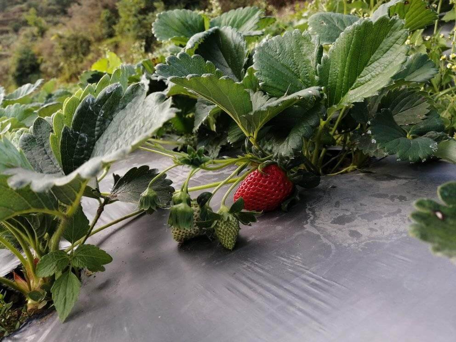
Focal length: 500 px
distance from camera to the unripe green strawberry at 188,232 - 31.6 cm
the ripe red strawberry at 264,189 width estimate - 2.8 cm
width (the unripe green strawberry at 188,232) - 2.0 cm
